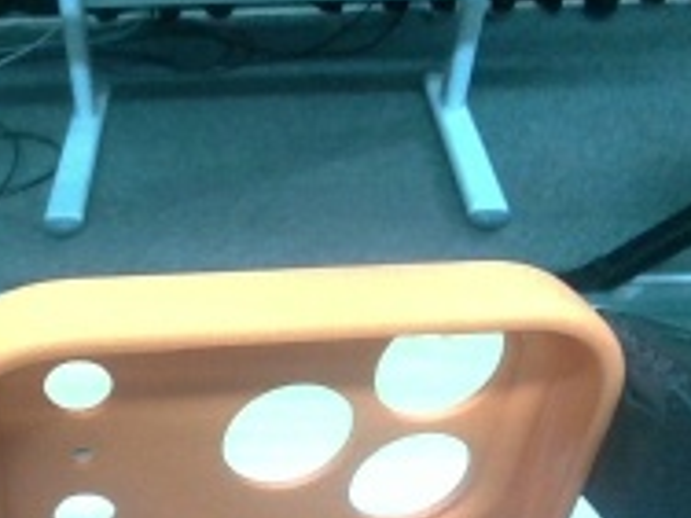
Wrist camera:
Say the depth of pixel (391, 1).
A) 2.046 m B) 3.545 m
A
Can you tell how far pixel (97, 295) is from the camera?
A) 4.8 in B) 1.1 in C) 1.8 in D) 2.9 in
D
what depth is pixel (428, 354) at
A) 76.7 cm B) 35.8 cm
B
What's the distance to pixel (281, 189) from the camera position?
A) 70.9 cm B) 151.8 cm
B
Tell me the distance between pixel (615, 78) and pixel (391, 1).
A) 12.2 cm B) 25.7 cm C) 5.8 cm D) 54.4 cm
D
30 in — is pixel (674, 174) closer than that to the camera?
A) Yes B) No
B
